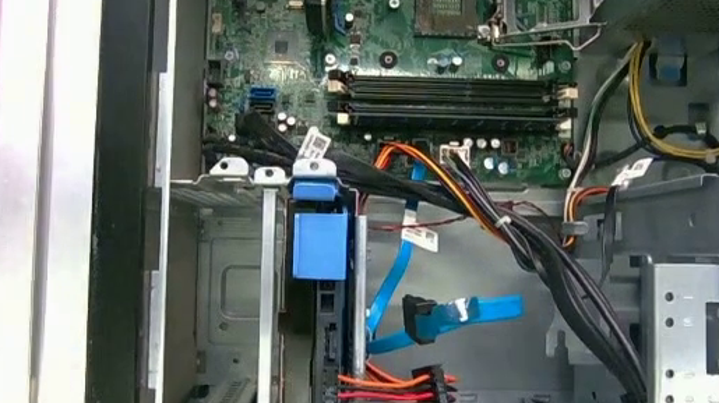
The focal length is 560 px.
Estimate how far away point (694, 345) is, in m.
0.217
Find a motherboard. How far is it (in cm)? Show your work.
Position in the image: (388, 10)
Endpoints: (210, 19), (570, 33)
Apparent span = sqrt((570 - 210)^2 + (33 - 19)^2) = 360 px
True span: about 23.6 cm
Depth = focal length * true span / apparent span = 560 * 23.6 / 360 = 36.7 cm
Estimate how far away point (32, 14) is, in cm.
38.6
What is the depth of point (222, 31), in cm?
36.6
